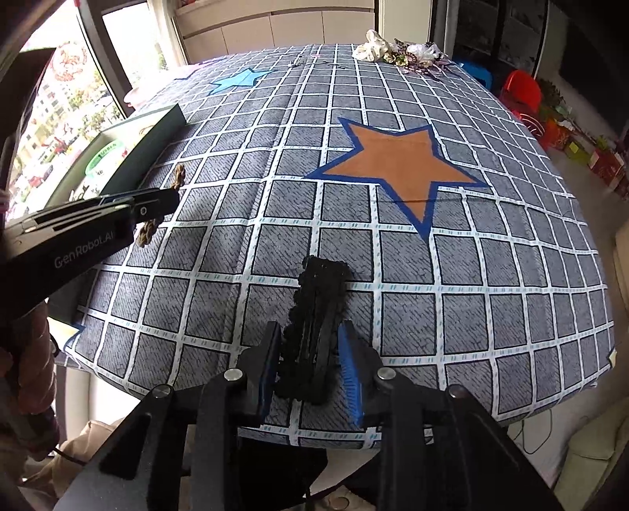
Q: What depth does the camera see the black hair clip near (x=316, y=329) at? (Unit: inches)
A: 4.9
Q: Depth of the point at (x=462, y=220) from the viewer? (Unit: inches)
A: 6.1
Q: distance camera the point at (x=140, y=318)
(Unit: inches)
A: 5.5
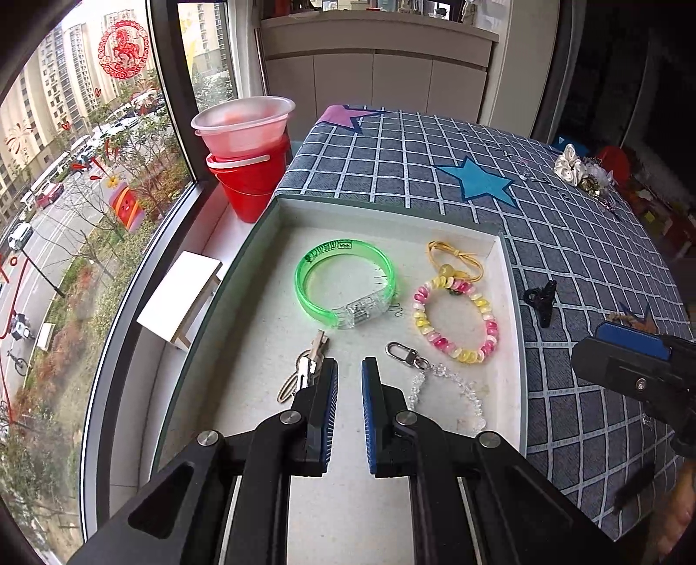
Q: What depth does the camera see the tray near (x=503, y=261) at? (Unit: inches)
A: 7.7
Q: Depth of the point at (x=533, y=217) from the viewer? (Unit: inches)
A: 11.0
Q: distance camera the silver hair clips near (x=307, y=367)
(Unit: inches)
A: 6.7
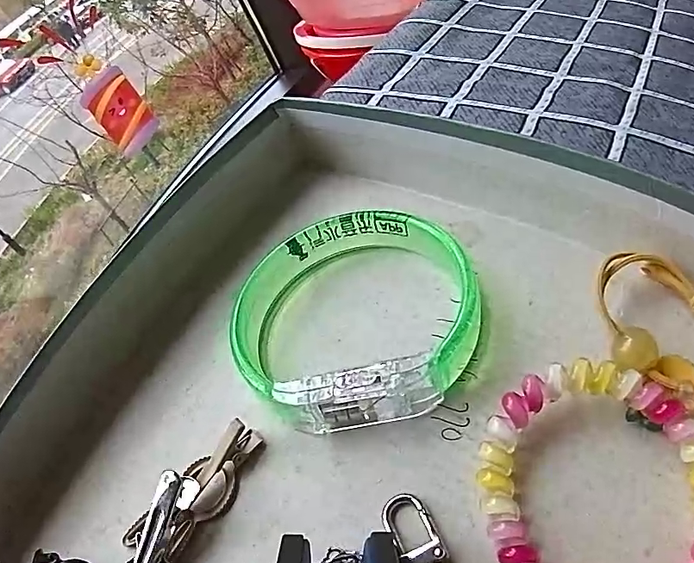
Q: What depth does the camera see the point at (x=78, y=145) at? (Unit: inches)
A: 32.2
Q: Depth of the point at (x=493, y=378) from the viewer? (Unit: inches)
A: 5.6
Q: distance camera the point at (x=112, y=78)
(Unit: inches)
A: 32.5
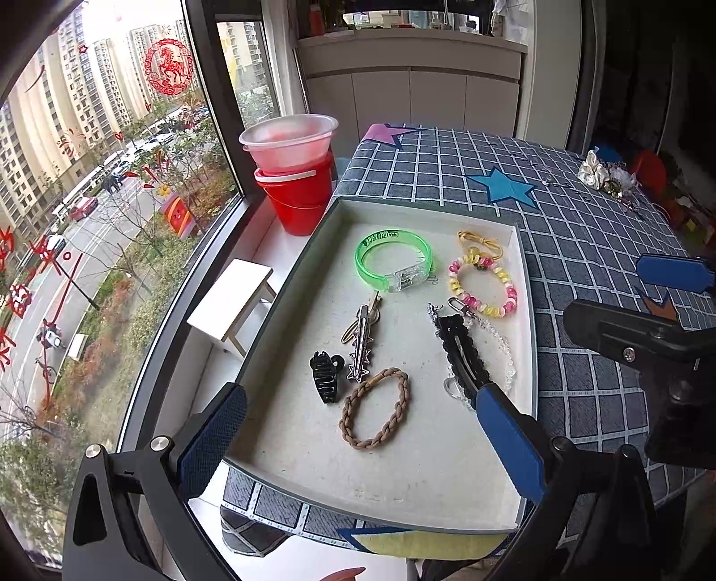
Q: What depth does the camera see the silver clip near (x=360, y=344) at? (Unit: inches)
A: 8.6
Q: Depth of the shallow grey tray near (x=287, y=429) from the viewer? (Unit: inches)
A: 7.5
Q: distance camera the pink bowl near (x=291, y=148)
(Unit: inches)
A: 33.5
